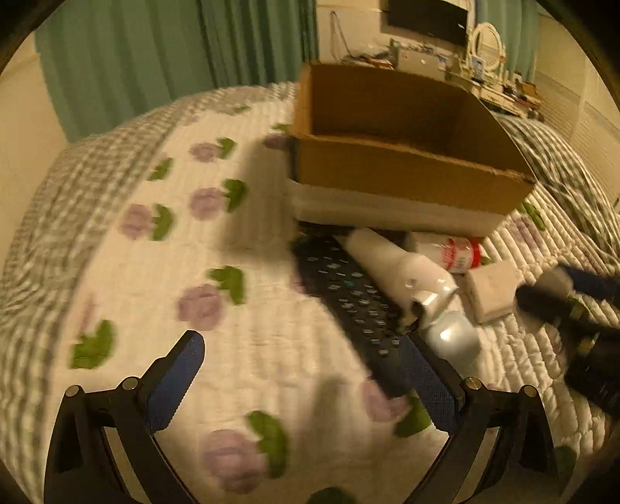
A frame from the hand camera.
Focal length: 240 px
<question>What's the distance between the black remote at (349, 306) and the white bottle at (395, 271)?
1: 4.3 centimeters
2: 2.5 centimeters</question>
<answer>1</answer>
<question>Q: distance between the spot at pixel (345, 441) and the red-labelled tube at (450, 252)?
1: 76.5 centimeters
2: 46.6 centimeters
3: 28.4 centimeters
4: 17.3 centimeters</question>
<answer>4</answer>
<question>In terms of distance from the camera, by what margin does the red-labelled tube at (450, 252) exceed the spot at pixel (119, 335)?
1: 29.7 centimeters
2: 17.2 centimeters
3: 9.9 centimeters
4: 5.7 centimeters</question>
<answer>4</answer>
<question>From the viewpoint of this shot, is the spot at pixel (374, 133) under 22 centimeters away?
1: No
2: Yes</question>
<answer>1</answer>
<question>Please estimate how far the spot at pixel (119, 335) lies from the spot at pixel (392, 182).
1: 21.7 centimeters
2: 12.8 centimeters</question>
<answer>1</answer>
